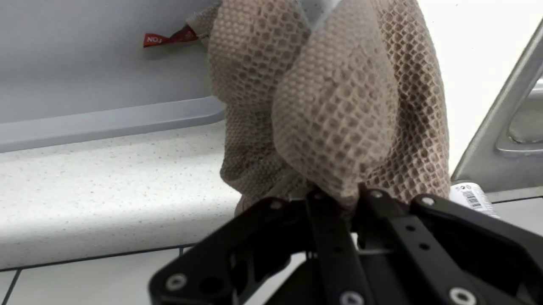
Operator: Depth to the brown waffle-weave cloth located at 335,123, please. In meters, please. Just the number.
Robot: 0.116
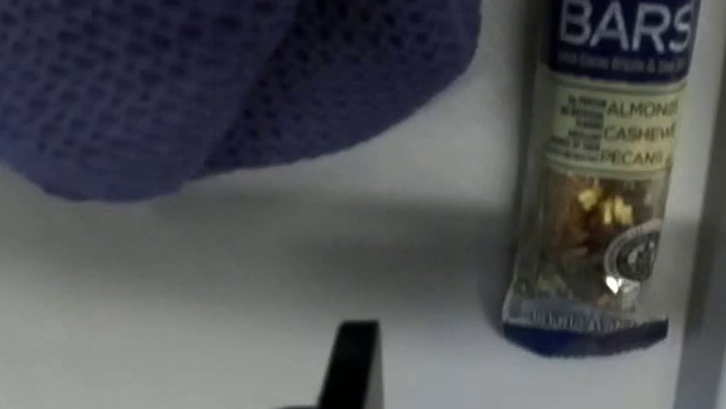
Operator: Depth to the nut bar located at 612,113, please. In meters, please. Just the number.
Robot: 0.197
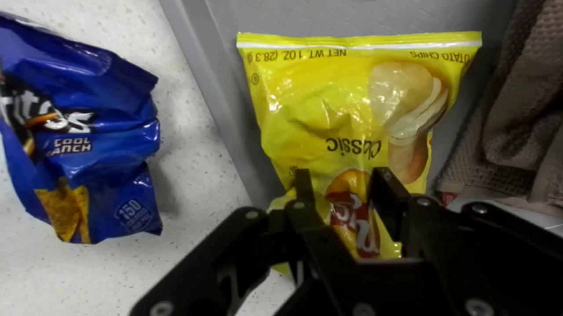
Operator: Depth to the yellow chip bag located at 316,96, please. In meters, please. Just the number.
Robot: 0.157
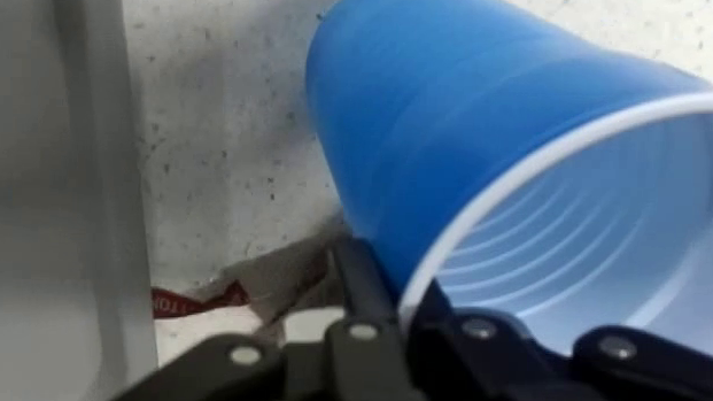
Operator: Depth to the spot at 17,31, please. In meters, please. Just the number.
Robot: 0.242
